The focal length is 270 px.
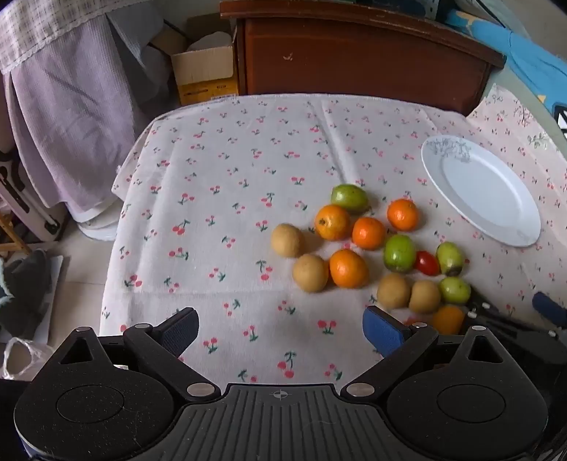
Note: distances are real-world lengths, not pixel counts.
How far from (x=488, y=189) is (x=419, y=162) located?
0.11 m

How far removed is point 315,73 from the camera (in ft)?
1.23

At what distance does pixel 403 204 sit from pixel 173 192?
0.23 metres

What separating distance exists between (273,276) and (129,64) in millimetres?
463

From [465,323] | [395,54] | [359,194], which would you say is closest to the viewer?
[465,323]

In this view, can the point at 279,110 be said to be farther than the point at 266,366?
Yes

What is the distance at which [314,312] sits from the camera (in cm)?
19.5

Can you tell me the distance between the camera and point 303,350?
178mm

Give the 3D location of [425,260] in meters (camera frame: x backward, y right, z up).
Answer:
(-0.210, 0.122, -0.025)

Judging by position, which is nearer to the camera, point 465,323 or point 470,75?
point 465,323

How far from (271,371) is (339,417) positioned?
0.13m

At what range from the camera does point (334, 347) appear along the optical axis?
17.9 cm

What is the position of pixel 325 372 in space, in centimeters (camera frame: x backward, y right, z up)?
(-16.8, 2.9, -9.7)

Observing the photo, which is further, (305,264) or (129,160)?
(129,160)

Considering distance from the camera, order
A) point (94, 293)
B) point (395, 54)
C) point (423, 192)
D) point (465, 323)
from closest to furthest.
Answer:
1. point (465, 323)
2. point (423, 192)
3. point (395, 54)
4. point (94, 293)

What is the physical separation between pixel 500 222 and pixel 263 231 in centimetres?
28.1

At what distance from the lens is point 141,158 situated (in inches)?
12.10

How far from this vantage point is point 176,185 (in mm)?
272

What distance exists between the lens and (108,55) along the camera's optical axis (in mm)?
324

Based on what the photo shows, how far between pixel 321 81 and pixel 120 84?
0.35 meters

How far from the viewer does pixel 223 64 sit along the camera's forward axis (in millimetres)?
450

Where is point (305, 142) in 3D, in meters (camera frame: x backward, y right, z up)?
(-0.326, 0.028, 0.109)

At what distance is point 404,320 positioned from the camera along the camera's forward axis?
189 millimetres
